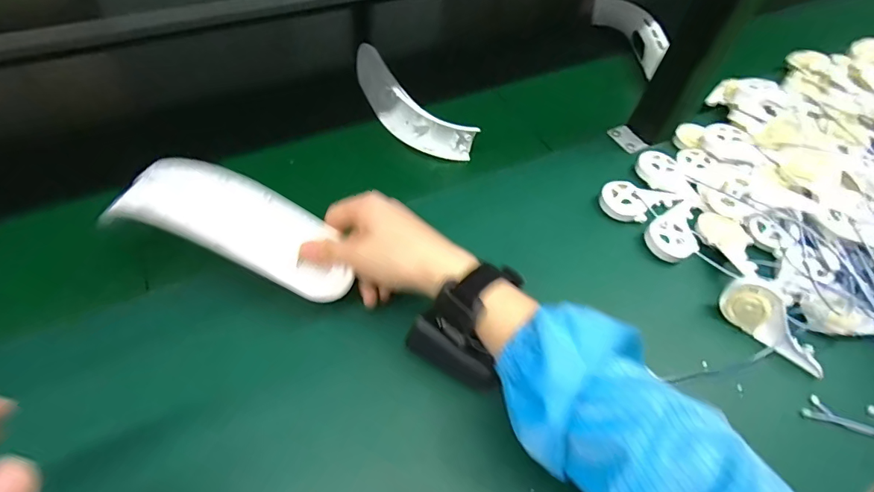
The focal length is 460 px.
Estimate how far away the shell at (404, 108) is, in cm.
53.3
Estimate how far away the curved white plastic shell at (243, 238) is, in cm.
35.8
